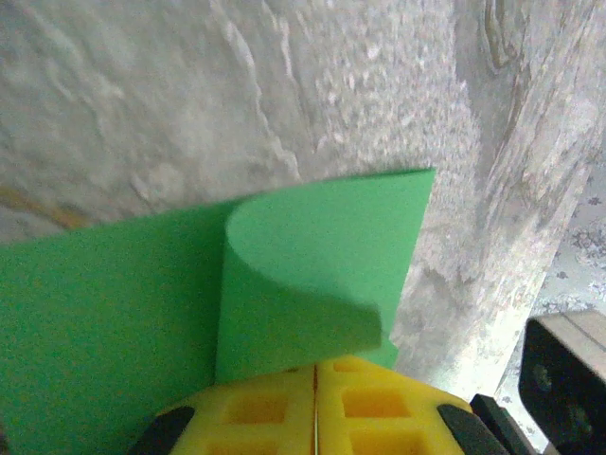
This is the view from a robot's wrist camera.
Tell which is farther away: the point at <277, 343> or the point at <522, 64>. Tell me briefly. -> the point at <522, 64>
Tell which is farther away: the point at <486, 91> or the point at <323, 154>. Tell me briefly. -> the point at <486, 91>
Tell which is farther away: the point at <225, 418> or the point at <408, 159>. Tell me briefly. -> the point at <408, 159>
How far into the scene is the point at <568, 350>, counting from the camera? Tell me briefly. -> Approximately 11.4 centimeters.
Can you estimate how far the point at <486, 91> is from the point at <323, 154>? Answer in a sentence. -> They're about 8.0 centimeters apart.
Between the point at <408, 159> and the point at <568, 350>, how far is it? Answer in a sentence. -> That's roughly 8.0 centimeters.
